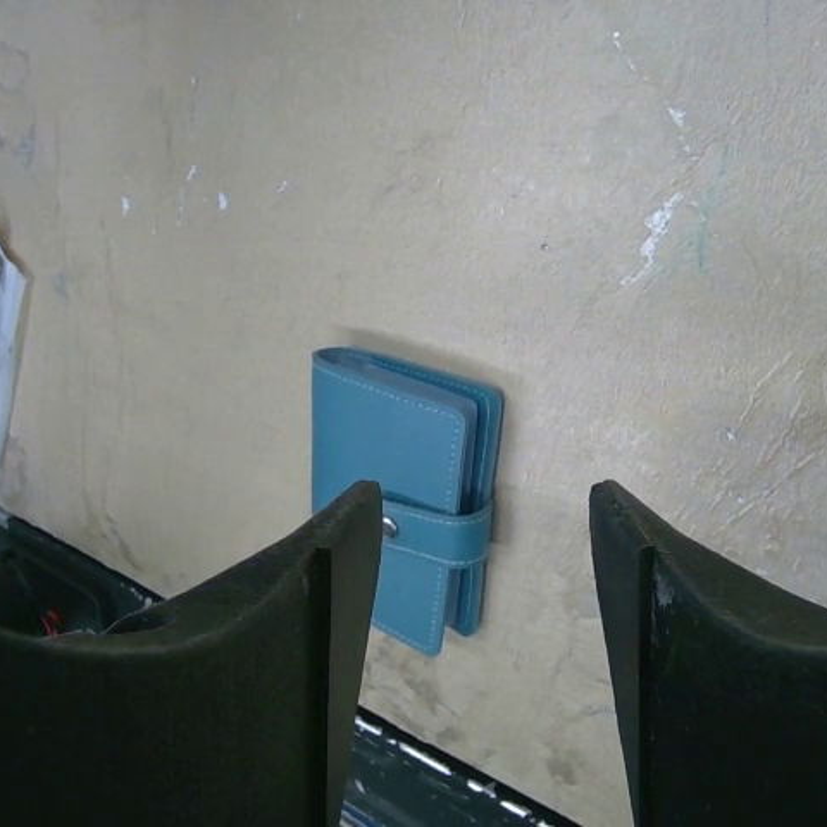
Question: Looking down the gripper's axis, how far ahead of the tips is the small blue bifold wallet at (416,429)?
[A] 0.062 m [B] 0.092 m [C] 0.042 m [D] 0.137 m
Answer: A

Question: What is the lateral distance, with direction, from the gripper tips to the small blue bifold wallet at (416,429)?
[A] left by 0.024 m [B] right by 0.024 m
Answer: A

